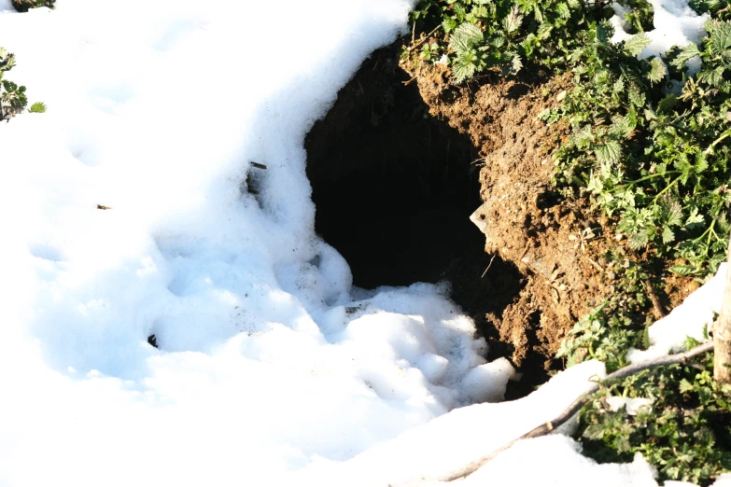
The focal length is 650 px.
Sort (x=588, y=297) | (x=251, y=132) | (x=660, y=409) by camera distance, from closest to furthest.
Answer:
(x=660, y=409) < (x=588, y=297) < (x=251, y=132)

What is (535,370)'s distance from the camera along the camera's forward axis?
11.9 feet

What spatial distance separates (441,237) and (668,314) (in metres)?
1.88

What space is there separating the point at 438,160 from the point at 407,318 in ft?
4.53

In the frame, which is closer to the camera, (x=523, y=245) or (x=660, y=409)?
(x=660, y=409)

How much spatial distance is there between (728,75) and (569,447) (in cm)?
226

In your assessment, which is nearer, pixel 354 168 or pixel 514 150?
pixel 514 150

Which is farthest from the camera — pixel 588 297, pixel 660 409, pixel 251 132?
pixel 251 132

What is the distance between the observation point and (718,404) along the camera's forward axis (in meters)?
2.47

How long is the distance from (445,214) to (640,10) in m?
1.80

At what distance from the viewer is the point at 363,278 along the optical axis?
440 cm

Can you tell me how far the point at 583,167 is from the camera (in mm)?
3527

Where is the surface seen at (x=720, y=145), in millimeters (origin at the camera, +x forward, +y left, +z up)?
(3262, -1790, 497)

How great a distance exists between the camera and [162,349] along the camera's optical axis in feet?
10.5

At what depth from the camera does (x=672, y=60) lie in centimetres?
360

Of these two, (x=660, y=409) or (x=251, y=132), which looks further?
(x=251, y=132)

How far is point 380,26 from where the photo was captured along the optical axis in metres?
4.19

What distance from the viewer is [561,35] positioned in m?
3.80

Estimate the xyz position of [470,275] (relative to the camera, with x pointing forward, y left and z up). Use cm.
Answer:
(412, -67, -21)

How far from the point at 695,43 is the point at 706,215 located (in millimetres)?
1122

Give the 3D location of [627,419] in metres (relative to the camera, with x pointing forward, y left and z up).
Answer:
(2.46, -1.00, -0.67)

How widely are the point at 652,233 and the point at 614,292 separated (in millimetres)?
343

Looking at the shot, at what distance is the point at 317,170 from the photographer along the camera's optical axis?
4.39m
